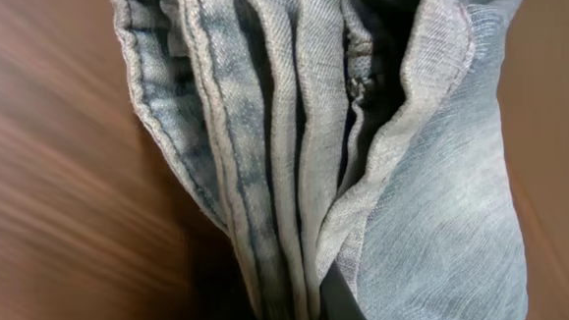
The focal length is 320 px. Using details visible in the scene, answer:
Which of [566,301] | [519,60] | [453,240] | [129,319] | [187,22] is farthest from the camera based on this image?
[566,301]

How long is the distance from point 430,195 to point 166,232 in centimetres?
13.6

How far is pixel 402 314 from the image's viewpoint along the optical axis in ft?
0.50

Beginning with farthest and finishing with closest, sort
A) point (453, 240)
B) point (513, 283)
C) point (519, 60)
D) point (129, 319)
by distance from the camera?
point (519, 60) > point (513, 283) > point (453, 240) > point (129, 319)

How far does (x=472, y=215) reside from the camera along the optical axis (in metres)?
0.20

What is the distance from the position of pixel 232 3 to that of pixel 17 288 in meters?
0.11

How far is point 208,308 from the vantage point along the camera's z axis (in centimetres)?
13.1

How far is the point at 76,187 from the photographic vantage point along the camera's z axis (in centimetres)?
10.9

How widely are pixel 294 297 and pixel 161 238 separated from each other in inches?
2.58

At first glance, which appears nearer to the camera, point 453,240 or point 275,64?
point 275,64

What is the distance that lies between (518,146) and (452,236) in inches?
7.13

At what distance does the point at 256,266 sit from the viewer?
81mm

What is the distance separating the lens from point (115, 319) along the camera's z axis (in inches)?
4.40

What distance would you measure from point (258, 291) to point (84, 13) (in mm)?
114

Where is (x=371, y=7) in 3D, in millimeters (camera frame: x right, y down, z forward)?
(33, -57, 117)

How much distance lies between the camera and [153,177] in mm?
124

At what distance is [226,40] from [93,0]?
0.06 metres

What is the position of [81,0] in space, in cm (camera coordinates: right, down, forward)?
(-7.3, -5.8, 11.6)

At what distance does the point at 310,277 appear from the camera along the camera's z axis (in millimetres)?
82

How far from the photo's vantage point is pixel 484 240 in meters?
0.20

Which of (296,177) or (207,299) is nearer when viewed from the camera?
(296,177)

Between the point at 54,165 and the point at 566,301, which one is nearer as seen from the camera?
the point at 54,165

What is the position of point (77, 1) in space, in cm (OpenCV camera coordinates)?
(-7.4, -5.7, 11.5)
